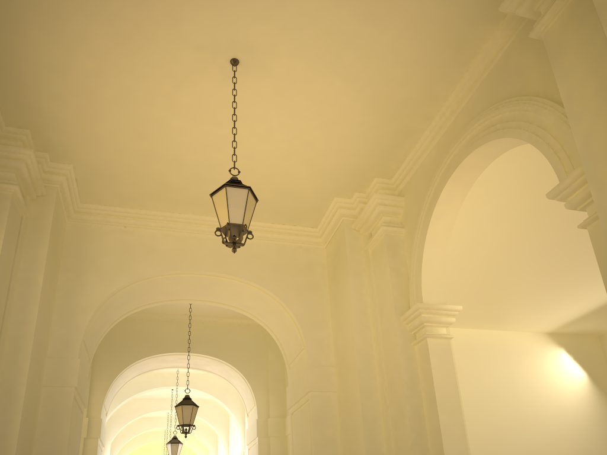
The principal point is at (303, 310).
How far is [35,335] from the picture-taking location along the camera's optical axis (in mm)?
6855

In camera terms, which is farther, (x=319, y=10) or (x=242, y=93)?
(x=242, y=93)

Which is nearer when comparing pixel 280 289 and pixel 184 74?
pixel 184 74

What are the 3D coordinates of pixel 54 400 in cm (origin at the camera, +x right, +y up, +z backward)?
(-357, -130, -744)

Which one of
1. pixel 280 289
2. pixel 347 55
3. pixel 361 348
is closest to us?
pixel 347 55

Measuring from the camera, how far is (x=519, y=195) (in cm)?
912

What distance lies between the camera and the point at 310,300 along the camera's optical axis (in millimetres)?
9208

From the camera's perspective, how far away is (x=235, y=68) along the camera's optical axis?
6167 mm

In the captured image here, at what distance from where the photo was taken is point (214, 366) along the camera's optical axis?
44.6 feet

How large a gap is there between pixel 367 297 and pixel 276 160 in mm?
2562

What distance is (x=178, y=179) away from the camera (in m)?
8.06

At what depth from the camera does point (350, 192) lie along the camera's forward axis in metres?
8.59

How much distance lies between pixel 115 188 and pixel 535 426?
12.7 meters

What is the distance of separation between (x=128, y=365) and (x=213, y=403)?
31.6ft

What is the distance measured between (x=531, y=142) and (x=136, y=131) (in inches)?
196

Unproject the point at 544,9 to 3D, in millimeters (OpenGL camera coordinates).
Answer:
(2259, 2819, -4868)

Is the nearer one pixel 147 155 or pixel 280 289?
pixel 147 155

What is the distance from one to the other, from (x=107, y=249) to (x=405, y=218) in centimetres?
485

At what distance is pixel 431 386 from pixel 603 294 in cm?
910

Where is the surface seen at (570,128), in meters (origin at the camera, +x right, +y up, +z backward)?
(2.43, 1.65, -4.72)

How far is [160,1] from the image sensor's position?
5345mm

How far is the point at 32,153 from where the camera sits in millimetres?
6681

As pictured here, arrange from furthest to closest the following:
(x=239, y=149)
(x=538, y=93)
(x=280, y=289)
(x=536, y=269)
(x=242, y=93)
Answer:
(x=536, y=269) > (x=280, y=289) > (x=239, y=149) > (x=242, y=93) > (x=538, y=93)
